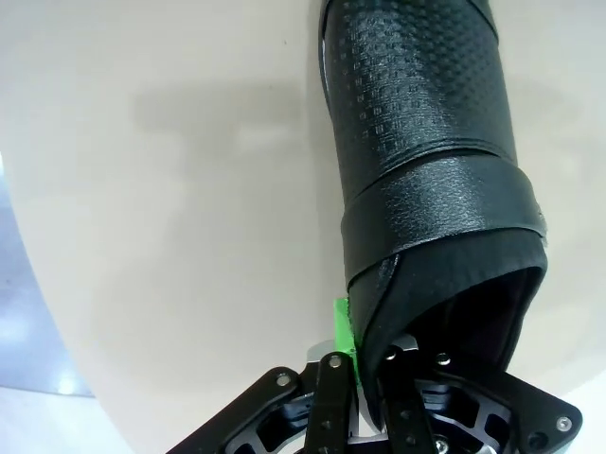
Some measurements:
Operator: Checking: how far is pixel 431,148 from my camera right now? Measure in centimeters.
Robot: Roughly 9.8 cm
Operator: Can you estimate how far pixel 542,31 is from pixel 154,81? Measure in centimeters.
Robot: Roughly 22.3 cm
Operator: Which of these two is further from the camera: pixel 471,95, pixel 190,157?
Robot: Pixel 190,157
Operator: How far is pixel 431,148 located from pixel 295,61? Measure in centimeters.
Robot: Roughly 8.3 cm
